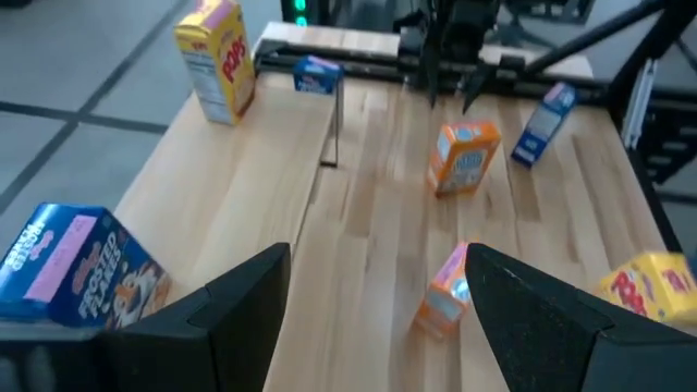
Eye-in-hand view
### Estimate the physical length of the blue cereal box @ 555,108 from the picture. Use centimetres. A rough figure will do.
roughly 14 centimetres

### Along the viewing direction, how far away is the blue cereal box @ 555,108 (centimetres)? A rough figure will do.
roughly 52 centimetres

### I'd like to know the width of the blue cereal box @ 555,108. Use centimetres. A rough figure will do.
roughly 4 centimetres

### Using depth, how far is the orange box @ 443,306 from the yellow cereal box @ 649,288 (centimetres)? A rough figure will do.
roughly 23 centimetres

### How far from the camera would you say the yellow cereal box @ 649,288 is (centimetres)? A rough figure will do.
roughly 38 centimetres

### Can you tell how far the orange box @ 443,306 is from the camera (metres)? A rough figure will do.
roughly 0.37 metres

